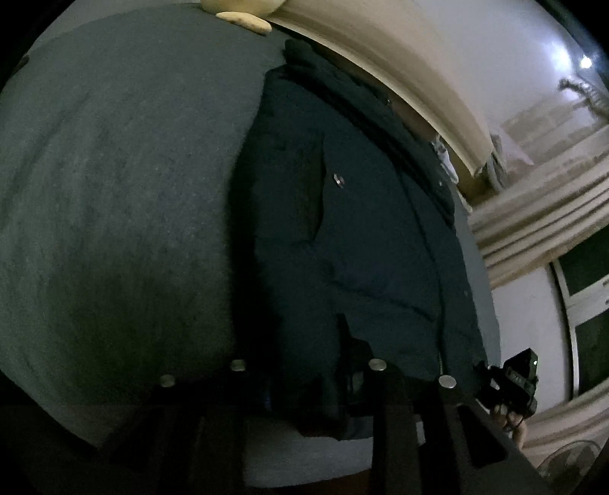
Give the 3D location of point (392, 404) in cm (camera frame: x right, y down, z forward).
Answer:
(2.8, 4.6, 6.0)

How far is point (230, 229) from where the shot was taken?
0.13 metres

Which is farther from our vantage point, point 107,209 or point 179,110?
point 179,110

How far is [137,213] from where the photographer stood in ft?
0.31

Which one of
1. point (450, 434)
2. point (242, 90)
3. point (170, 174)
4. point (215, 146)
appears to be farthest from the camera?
point (242, 90)

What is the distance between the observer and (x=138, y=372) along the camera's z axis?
0.07 m

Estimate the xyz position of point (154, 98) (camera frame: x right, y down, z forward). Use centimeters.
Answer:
(-11.7, -12.7, 12.1)

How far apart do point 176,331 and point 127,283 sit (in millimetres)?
32

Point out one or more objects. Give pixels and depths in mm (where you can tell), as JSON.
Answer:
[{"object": "grey-blue bed cover", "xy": [114, 190], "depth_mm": 90}, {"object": "beige headboard", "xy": [381, 65]}]

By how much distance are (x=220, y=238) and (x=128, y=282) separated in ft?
0.18

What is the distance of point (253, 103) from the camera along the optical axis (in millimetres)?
190

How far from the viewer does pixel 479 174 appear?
128.7 centimetres

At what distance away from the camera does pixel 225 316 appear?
0.357 feet

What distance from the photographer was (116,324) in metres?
0.07

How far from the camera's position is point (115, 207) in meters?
0.09

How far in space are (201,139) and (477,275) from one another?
29.81 inches

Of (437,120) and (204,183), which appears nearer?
(204,183)
